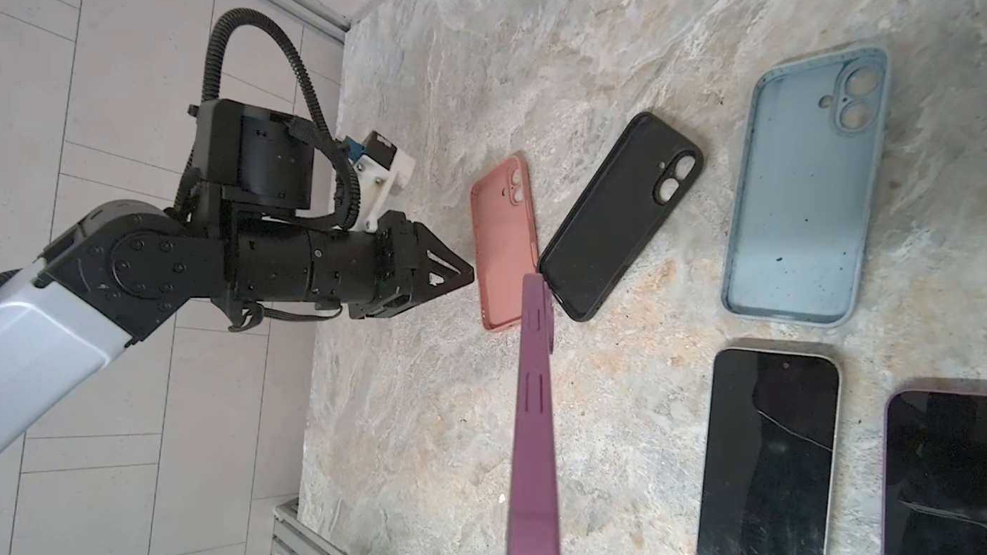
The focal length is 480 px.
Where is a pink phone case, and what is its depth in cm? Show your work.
Position in the image: (501, 195)
Opposite edges: (500, 164), (511, 325)
Size in pixels = √((511 - 500)² + (325 - 164)²) = 161 px
Physical size ≈ 15.5 cm
Depth = focal length · physical size / size in pixels = 480 · 15.5 / 161 = 46.2 cm
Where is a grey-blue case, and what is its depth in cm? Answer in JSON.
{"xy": [819, 103], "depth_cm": 29.2}
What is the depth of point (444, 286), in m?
0.459
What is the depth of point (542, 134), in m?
0.448
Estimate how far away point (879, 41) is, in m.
0.274
